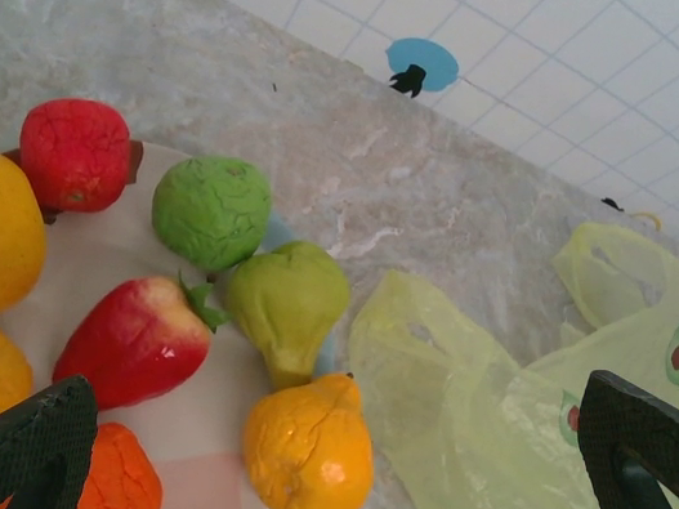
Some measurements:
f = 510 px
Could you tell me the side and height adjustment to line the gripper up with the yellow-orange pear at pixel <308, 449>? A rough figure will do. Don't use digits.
Left by zero inches, down by five inches.

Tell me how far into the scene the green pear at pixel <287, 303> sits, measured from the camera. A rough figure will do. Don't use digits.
Eleven inches.

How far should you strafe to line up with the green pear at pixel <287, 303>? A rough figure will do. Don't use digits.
Left by one inch.

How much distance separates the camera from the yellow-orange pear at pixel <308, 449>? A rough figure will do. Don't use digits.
Nine inches.

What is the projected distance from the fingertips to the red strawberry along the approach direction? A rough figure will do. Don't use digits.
Five inches.

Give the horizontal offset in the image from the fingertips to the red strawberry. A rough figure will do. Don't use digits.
Left by four inches.

